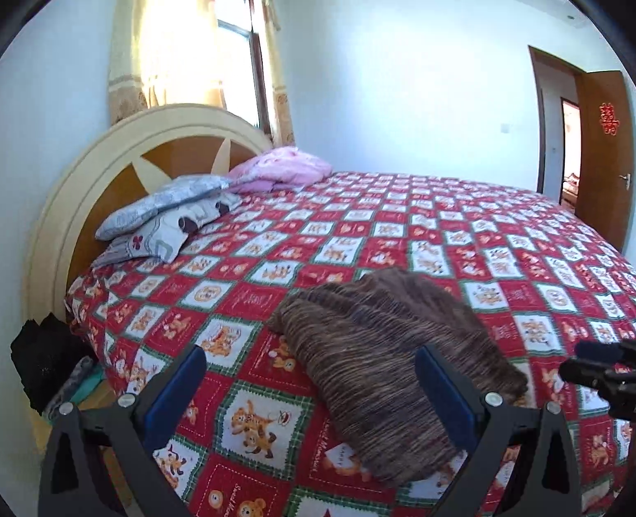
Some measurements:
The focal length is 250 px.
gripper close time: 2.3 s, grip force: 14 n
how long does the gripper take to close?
the gripper takes 2.3 s to close.
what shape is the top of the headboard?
the top of the headboard is a rounded arch.
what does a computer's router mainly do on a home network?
passes data between devices and the internet
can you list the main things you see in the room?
there's a bed with a headboard, pillows, a brown knitted item, curtains, a window, an open door and some robot grippers.
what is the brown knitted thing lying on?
it's lying on the bed, on top of the red patterned bedspread.
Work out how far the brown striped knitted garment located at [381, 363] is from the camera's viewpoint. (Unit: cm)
21.6
